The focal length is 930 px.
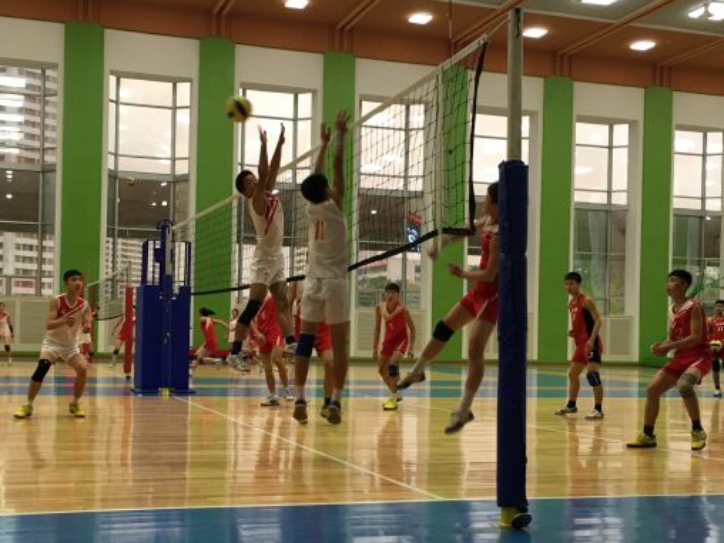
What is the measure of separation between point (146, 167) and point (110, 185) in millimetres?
1110

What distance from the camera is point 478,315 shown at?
6.05 metres

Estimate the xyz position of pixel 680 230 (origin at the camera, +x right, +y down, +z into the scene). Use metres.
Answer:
(10.05, -1.27, 30.15)

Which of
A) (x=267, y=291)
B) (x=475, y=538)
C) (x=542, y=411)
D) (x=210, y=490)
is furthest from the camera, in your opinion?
(x=542, y=411)

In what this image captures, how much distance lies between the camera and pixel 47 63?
23.3 m

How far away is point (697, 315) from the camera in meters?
8.51

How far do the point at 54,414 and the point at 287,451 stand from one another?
3745 millimetres

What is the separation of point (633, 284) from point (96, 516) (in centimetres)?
2571

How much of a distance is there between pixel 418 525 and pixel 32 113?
72.6 ft

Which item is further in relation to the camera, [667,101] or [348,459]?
[667,101]

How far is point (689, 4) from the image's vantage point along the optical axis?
2355 centimetres

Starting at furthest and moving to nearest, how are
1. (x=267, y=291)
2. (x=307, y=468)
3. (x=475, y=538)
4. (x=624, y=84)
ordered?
1. (x=624, y=84)
2. (x=267, y=291)
3. (x=307, y=468)
4. (x=475, y=538)

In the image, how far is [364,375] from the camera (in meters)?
20.5

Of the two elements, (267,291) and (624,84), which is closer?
(267,291)

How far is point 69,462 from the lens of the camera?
6.59 m

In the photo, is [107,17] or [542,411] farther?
[107,17]

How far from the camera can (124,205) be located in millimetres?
24911

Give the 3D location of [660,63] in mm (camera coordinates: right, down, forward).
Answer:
(8858, -6152, 28669)

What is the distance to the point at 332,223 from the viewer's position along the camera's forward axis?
6493 mm

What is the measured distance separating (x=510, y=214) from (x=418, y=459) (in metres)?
2.90

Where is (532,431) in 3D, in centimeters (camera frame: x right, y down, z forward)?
(177, 167, 974)

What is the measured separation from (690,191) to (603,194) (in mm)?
3219

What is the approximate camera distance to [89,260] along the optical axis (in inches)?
916
